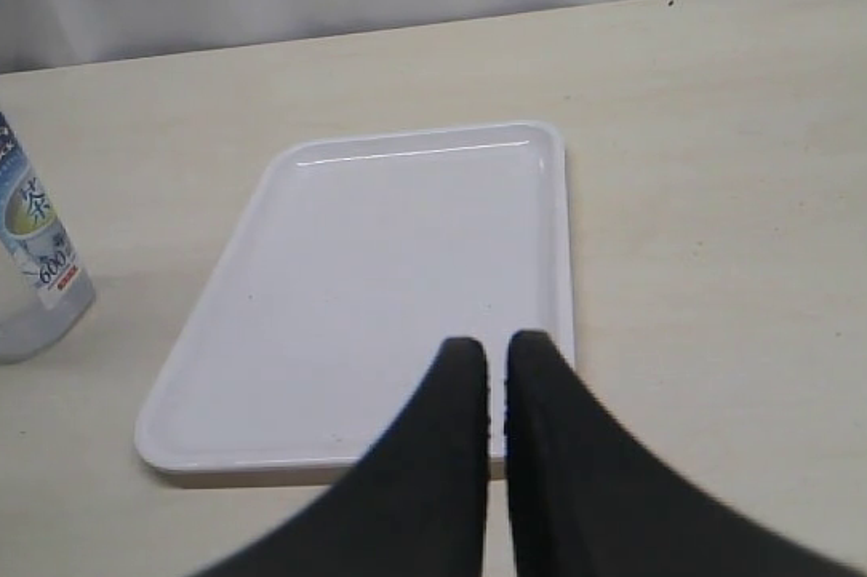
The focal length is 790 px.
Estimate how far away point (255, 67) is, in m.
0.693
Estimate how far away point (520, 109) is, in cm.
56.7
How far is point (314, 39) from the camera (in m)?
0.737
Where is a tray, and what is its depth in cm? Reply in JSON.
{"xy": [386, 272], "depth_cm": 43.4}
